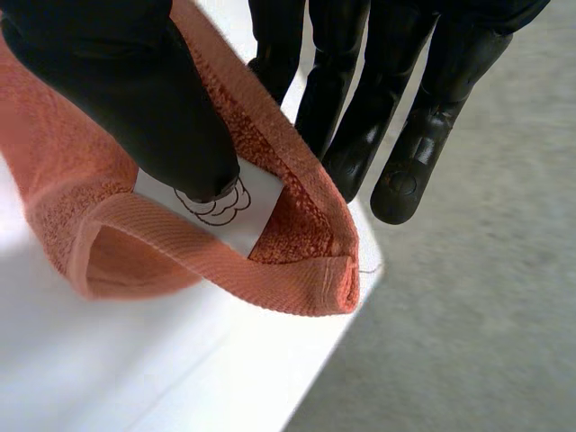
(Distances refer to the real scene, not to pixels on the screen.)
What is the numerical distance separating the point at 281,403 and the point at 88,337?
0.761ft

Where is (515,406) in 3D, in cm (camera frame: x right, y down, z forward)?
(46.7, 39.2, 71.2)

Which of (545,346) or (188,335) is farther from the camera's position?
(545,346)

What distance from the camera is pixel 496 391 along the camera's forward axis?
72.2 centimetres

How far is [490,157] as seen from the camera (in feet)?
1.96

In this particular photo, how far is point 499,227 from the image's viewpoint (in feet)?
2.04

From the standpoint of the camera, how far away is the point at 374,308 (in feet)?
2.65

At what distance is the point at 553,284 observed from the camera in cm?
60.7

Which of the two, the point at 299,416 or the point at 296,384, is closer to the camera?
the point at 296,384

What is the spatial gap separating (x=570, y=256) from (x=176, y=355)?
630 mm

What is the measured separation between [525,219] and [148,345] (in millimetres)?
610

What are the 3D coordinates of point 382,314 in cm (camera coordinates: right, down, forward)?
(22.2, 23.0, 80.2)

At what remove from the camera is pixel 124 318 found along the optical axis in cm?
30.0

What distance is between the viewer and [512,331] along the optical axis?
0.67m

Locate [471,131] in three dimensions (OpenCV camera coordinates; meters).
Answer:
(0.316, -0.138, 0.598)

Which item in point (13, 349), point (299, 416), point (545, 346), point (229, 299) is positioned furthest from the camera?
point (299, 416)

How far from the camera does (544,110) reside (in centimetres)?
53.8

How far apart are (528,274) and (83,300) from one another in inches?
26.97

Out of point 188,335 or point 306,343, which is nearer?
point 188,335

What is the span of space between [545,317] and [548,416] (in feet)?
0.72

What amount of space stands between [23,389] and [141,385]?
0.277 ft

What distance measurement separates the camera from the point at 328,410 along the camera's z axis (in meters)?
1.00

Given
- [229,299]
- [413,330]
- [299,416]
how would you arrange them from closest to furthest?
[229,299] → [413,330] → [299,416]
